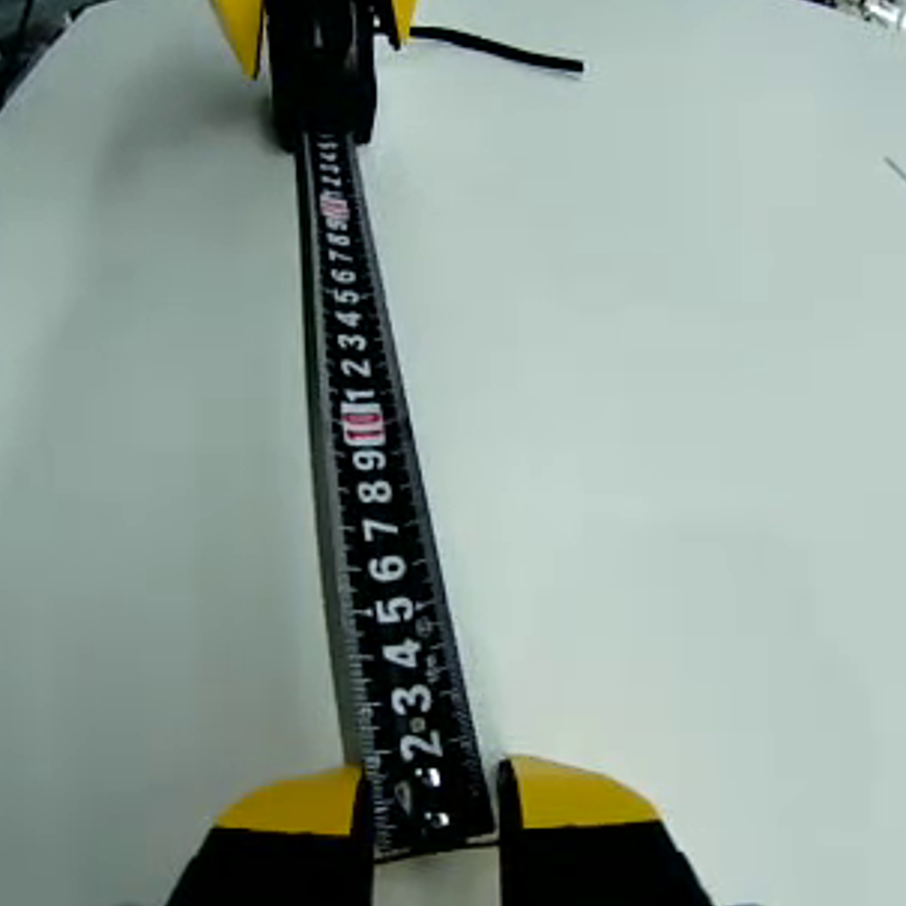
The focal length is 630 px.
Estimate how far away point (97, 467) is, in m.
0.164
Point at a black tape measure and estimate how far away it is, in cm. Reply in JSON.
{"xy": [396, 656], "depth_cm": 12.7}
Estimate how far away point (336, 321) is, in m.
0.181
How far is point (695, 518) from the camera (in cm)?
16.5
